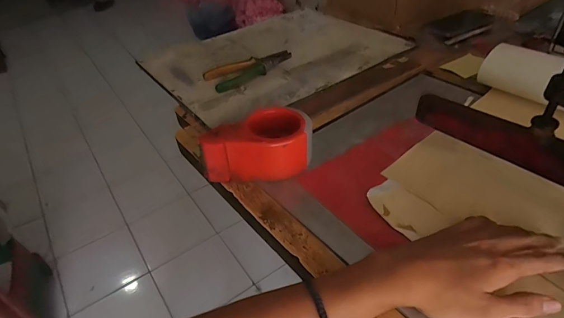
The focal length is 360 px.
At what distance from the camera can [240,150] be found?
17.02 inches

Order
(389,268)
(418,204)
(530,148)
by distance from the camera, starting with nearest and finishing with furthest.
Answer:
(389,268) < (530,148) < (418,204)

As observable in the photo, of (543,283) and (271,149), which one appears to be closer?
(543,283)

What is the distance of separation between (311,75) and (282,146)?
285 millimetres

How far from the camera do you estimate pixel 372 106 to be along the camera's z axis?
58.4 cm

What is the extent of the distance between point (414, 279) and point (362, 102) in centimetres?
35.6

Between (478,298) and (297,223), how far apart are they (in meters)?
0.19

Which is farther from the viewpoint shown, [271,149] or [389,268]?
[271,149]

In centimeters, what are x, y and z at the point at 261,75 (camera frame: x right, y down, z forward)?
(-3.8, -15.6, 66.8)

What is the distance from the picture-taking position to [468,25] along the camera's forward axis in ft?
2.63

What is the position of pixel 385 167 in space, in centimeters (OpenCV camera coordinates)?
(13.4, 1.1, 46.3)

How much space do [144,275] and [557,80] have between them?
143.6 cm

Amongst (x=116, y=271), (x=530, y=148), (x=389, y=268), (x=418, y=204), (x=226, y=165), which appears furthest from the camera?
(x=116, y=271)

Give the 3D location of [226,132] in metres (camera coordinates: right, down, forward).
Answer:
(-0.069, -0.033, 0.447)

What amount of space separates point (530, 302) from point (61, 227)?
200.8cm

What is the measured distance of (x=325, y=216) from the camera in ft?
1.30

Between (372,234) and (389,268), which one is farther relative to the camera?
(372,234)

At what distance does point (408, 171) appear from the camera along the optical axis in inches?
17.76

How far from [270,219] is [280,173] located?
68 millimetres

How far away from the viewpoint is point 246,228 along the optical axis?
1.51 metres

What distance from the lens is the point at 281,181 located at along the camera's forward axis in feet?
1.50

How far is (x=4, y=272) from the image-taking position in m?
1.32

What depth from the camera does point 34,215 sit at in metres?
1.68
